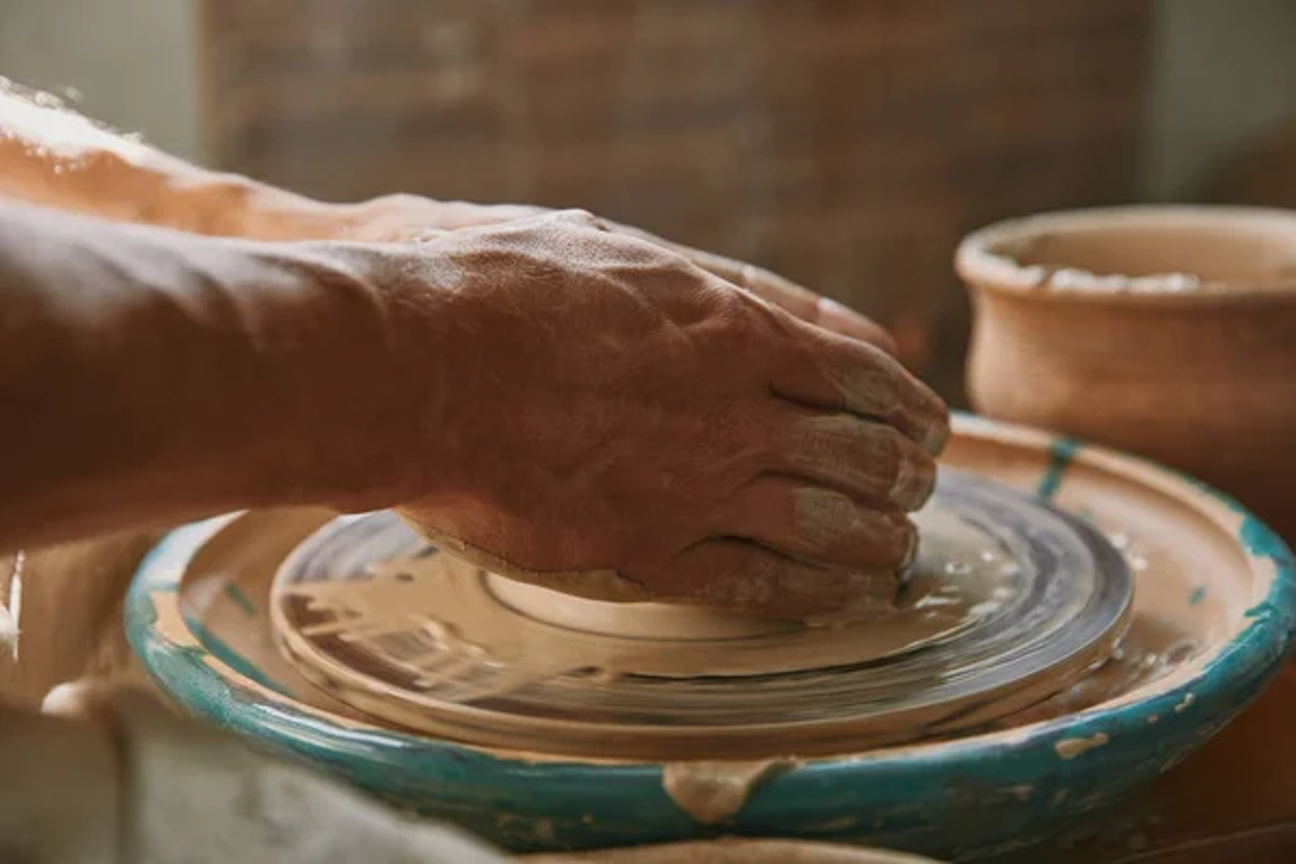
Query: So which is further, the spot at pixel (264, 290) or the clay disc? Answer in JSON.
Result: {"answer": "clay disc"}
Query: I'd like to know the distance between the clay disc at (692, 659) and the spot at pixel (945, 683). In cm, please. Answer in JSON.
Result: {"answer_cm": 8.1}
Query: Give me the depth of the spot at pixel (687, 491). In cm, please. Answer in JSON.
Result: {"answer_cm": 73.7}
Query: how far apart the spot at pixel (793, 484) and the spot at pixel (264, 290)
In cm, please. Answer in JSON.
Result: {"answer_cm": 19.3}
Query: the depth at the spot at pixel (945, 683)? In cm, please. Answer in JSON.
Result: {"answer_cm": 74.0}
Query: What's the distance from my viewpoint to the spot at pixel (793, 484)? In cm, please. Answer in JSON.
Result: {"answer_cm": 75.4}
